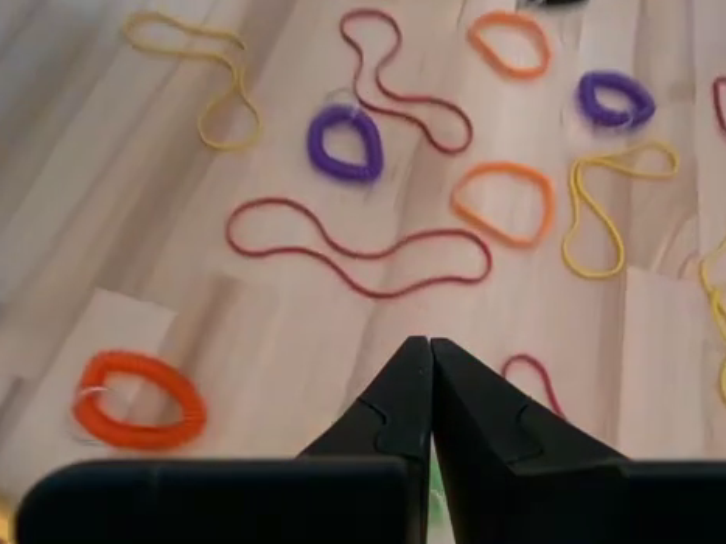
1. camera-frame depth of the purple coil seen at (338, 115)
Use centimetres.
31.0 centimetres
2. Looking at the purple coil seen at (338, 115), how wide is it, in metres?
0.044 metres
